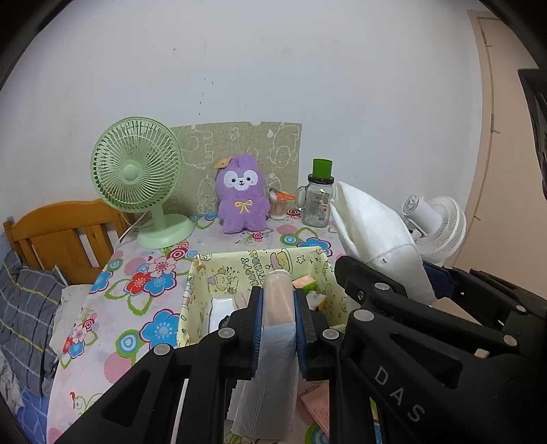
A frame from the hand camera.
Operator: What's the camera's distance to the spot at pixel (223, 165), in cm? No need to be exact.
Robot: around 55 centimeters
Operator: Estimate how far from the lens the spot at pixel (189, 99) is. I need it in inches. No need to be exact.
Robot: around 18 inches
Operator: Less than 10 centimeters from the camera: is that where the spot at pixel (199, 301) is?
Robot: no
